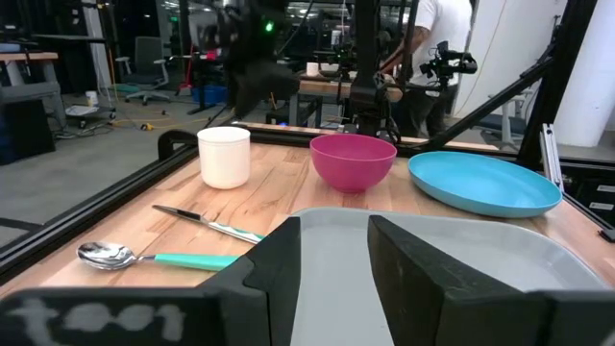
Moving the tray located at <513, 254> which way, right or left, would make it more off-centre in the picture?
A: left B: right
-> B
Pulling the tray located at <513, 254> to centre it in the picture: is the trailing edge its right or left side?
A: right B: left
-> A
